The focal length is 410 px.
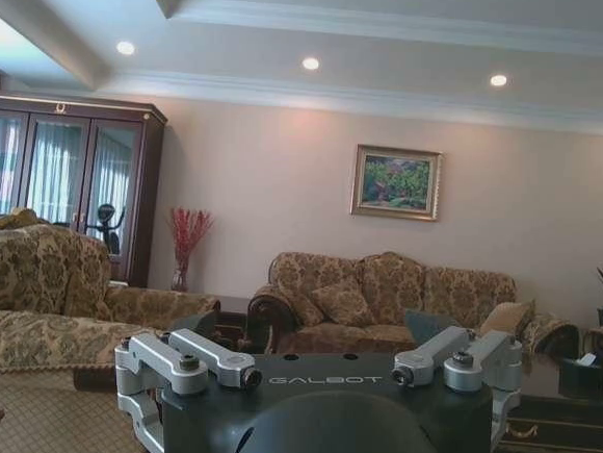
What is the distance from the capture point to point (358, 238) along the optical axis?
12.410ft

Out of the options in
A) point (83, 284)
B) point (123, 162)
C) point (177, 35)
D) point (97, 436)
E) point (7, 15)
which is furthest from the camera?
point (123, 162)

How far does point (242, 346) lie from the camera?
8.951ft

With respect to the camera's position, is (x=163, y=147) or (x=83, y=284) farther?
(x=163, y=147)

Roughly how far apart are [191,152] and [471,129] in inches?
103.37

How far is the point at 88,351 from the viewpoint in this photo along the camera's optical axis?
1295mm

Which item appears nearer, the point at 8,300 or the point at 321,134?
the point at 8,300

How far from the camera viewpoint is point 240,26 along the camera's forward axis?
2871 millimetres

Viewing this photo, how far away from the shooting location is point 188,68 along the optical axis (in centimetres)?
367.9

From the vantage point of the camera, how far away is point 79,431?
55.11 inches

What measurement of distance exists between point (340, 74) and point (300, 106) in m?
0.483

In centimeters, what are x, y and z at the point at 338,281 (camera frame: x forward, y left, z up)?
(340.1, -30.5, -45.5)

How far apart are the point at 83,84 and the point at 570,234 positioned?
4704 mm

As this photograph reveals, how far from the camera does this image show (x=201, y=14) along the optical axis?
2811 mm

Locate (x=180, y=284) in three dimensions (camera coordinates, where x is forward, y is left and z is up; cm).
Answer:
(350.7, 104.1, -50.2)

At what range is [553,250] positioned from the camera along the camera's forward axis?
381.2 cm

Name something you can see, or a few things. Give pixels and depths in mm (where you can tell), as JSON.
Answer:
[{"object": "dark glass-door cabinet", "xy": [56, 193]}, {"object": "framed landscape painting", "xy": [397, 182], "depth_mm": 3805}]

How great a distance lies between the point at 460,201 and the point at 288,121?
175.7cm
